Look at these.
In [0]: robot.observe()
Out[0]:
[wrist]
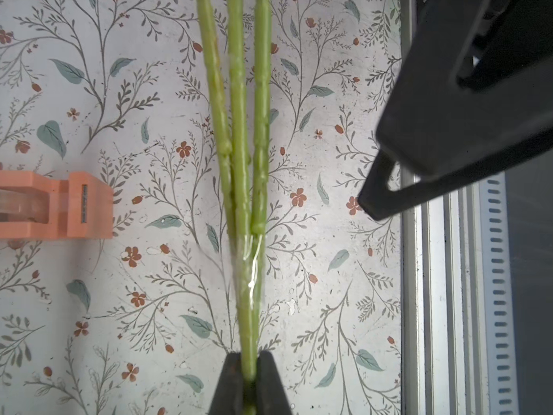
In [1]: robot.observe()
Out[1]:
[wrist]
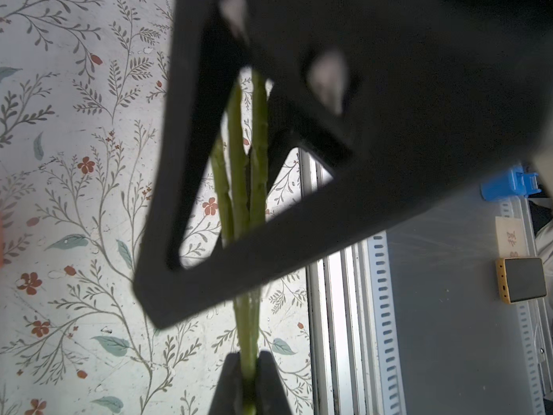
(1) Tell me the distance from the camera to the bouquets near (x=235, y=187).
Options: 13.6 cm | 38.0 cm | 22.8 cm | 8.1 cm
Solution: 8.1 cm
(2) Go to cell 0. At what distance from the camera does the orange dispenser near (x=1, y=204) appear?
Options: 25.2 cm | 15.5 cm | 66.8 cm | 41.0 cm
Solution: 15.5 cm
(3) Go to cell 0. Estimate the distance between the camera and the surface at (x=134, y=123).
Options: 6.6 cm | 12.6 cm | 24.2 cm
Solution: 24.2 cm
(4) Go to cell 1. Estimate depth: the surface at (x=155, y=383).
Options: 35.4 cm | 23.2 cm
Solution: 23.2 cm
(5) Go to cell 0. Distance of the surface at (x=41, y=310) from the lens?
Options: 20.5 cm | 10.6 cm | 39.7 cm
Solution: 20.5 cm
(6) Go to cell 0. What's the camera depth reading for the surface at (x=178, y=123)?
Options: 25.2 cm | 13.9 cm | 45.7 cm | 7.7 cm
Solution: 25.2 cm
